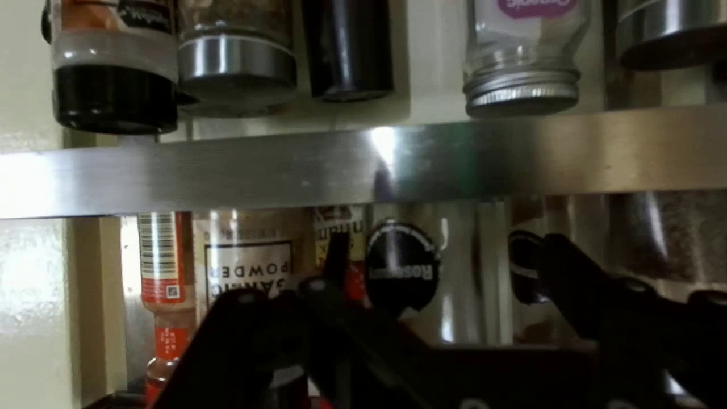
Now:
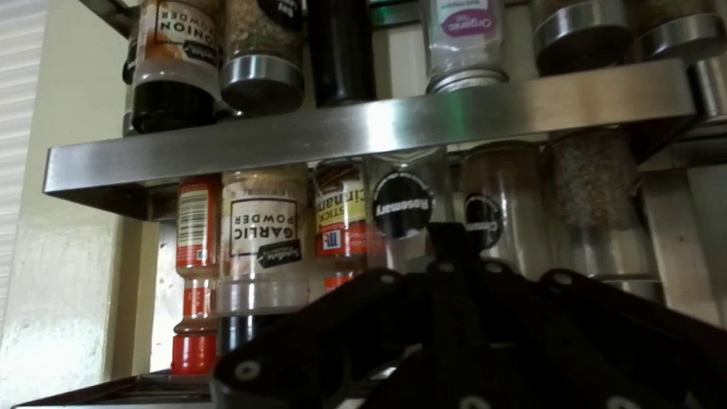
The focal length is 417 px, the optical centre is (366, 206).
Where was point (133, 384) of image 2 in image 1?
[109, 406]
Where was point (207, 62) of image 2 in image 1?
[156, 29]
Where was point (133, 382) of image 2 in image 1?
[109, 402]
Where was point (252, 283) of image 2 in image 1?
hidden
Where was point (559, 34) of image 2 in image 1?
[665, 29]
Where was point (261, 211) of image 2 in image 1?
[246, 261]
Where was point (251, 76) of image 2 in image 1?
[221, 69]
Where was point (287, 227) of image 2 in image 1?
[281, 278]
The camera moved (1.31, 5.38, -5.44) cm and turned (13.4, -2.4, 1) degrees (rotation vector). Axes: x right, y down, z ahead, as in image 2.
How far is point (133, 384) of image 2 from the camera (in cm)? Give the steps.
Match in image 1: (109, 406)
Lens distortion: small
Corrected for the turn = (109, 406) rotated by (-13.4, 2.4, -1) degrees = (99, 541)
Parallax in y = 541 - 384 = 157 px
Pixels from centre = 541 - 206 = 335 px
Depth = (focal length · move down - pixels from centre · move ahead) / parallax = (417 · 5.38 - 335 · (-5.44)) / 157 = (2243.46 - (-1822.4)) / 157 = 4065.86 / 157 = 25.9 cm
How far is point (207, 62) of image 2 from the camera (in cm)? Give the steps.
Match in image 1: (156, 29)
Lens distortion: small
Corrected for the turn = (156, 29) rotated by (-13.4, 2.4, -1) degrees = (188, 141)
Parallax in y = 141 - 62 = 79 px
Pixels from centre = 141 - 206 = -65 px
Depth = (focal length · move down - pixels from centre · move ahead) / parallax = (417 · 5.38 - (-65) · (-5.44)) / 79 = (2243.46 - 353.6) / 79 = 1889.86 / 79 = 23.9 cm
